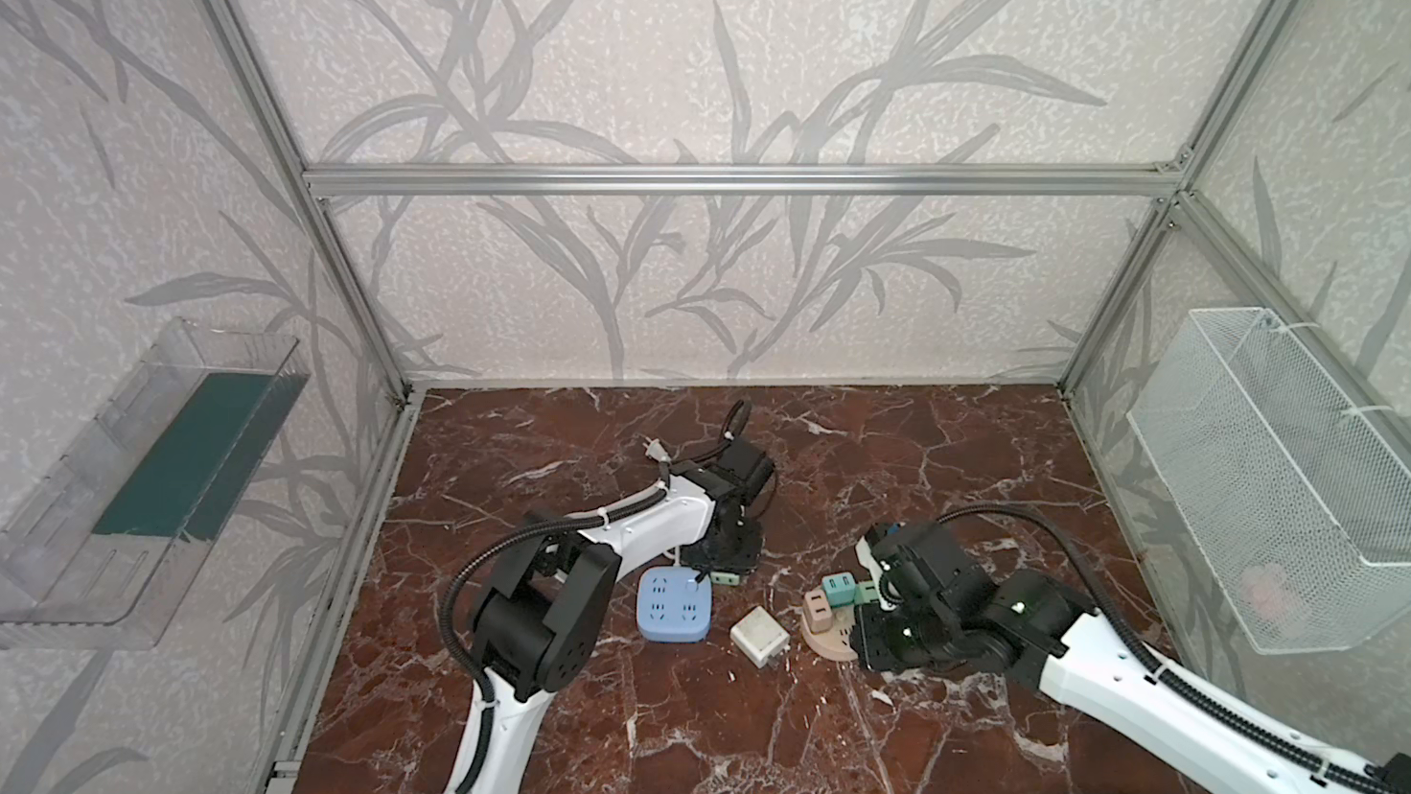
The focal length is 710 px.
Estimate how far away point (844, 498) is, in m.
1.089
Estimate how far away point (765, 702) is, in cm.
89.0
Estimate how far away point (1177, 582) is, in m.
1.019
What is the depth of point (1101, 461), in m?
1.191
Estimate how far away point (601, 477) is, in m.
1.117
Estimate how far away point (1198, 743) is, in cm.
45.5
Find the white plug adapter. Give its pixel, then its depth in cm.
(758, 633), 91.5 cm
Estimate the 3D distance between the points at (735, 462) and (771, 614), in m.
0.242
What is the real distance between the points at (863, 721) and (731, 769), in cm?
17.3
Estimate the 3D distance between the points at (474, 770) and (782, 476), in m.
0.646
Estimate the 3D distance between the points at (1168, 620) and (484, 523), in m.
1.008
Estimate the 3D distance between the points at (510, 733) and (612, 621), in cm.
37.0
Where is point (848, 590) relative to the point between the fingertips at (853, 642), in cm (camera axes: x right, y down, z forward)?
1.8, -3.5, 11.3
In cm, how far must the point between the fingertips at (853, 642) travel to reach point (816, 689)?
14.2
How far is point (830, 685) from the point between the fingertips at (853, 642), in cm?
14.2
